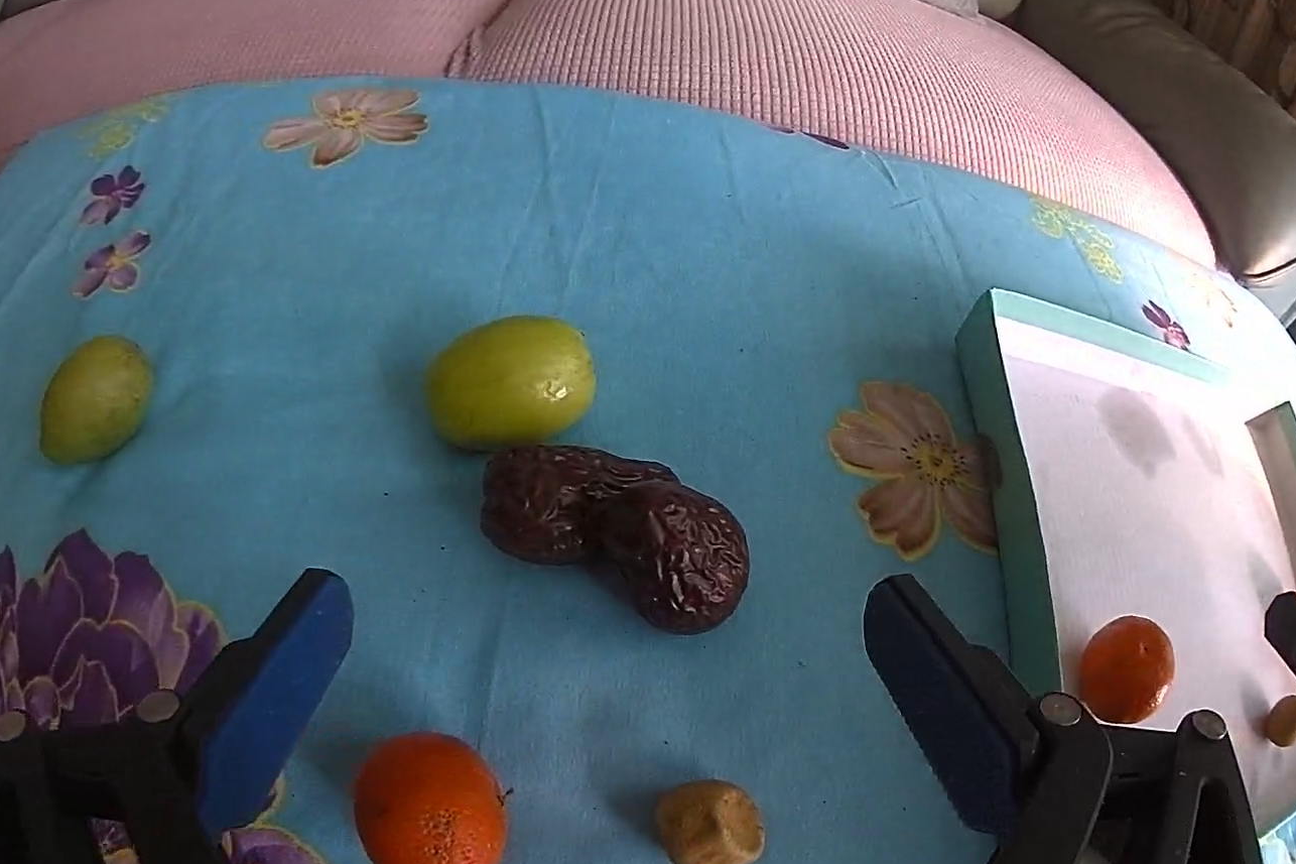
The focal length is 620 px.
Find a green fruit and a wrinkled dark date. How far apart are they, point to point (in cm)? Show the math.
Green fruit: pixel (517, 380), depth ≈ 16.9 cm
Wrinkled dark date: pixel (539, 494), depth ≈ 14.8 cm
Difference in the image plane ≈ 2.9 cm
Depth difference = 16.9 - 14.8 = 2.1 cm
Distance = sqrt(difference in the image plane^2 + depth difference^2) = sqrt(2.9^2 + 2.1^2) = 3.6 cm
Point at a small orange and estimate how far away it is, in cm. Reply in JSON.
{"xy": [427, 804], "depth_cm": 9.9}
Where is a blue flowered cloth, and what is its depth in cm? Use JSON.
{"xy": [769, 294], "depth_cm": 23.5}
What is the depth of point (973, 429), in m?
0.21
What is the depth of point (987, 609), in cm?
16.3
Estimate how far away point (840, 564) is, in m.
0.17
